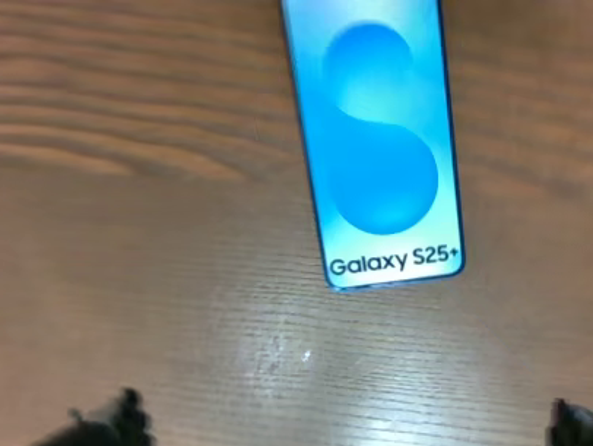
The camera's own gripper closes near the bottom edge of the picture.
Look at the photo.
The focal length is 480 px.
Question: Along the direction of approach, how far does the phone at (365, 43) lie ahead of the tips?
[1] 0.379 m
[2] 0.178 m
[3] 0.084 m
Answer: 2

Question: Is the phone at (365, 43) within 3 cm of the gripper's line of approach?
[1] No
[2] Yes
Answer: 1

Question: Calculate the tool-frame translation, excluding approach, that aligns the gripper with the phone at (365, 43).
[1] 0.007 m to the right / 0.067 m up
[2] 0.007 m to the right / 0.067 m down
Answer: 1

